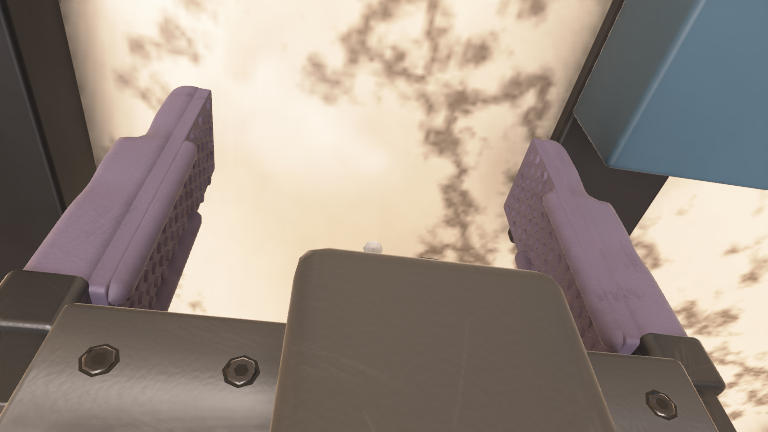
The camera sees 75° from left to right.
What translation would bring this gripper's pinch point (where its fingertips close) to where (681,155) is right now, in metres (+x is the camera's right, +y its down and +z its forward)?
(0.088, 0.002, -0.015)

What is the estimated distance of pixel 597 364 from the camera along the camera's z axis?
78mm

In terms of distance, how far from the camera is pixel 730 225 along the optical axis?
0.221m

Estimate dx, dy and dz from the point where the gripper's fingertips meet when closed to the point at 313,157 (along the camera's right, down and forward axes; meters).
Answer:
(-0.023, -0.003, 0.037)

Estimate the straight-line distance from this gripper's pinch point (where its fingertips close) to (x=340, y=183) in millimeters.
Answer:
48

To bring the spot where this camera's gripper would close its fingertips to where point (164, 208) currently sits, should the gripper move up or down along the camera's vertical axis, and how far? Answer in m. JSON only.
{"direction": "down", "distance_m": 0.018}

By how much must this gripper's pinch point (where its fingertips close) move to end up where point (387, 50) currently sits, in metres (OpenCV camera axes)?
(0.005, -0.035, 0.010)

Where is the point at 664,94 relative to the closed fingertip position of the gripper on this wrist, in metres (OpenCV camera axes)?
(0.076, -0.012, -0.027)

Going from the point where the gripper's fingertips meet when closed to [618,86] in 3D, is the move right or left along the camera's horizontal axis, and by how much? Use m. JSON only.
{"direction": "right", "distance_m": 0.071}

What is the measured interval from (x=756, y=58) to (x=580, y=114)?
48mm

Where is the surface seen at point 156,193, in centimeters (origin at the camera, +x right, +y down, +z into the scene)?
(-4.8, -0.5, 10.5)

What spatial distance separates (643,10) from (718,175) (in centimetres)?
5.3

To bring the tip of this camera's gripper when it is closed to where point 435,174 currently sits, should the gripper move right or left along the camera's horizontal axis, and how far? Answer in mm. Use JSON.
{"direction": "right", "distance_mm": 24}

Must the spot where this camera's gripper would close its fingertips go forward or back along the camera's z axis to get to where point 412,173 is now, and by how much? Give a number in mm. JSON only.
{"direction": "forward", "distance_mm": 43}

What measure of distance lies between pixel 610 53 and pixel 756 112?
4.1 cm

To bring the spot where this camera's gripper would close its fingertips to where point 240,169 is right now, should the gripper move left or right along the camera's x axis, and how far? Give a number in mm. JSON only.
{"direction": "left", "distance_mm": 52}

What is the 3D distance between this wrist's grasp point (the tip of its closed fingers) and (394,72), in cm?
3.4

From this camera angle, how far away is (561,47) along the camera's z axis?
0.168m

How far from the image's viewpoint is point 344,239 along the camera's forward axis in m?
0.222

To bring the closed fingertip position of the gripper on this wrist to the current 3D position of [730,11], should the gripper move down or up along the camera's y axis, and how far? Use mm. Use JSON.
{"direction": "up", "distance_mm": 28}
